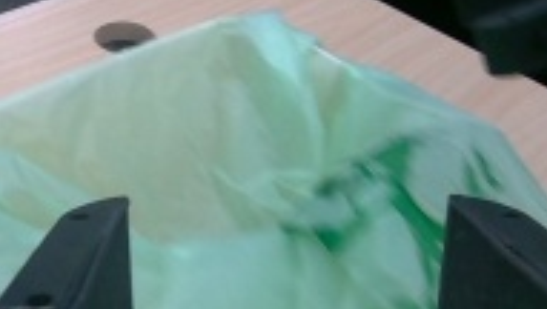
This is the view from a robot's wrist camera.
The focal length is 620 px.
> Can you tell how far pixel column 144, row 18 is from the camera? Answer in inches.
Around 20.9 in.
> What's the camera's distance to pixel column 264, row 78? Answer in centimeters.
Around 25.8 cm.
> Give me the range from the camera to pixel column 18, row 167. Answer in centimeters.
Around 19.3 cm.
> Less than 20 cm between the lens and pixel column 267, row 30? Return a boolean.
False
